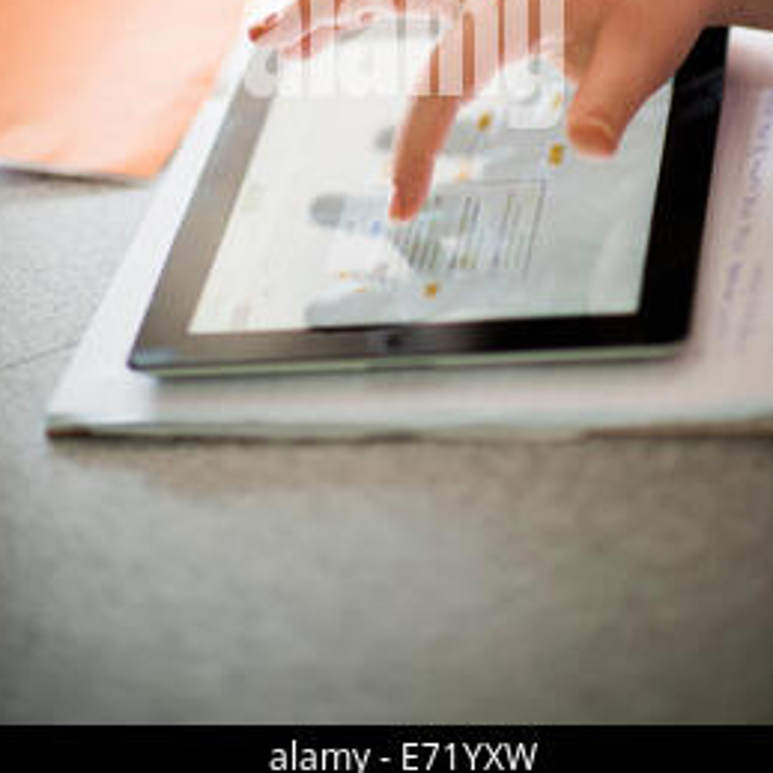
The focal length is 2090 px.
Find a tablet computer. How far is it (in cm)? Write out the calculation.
Location: (464, 246)
Edges: (165, 264), (702, 198)
Apparent span = √((702 - 165)² + (264 - 198)²) = 541 px
Actual span ≈ 18.4 cm
Depth = focal length · actual span / apparent span = 2090 · 18.4 / 541 = 71.1 cm
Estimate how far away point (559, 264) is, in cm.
69.1
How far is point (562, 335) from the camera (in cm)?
66.6
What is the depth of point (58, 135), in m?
0.831
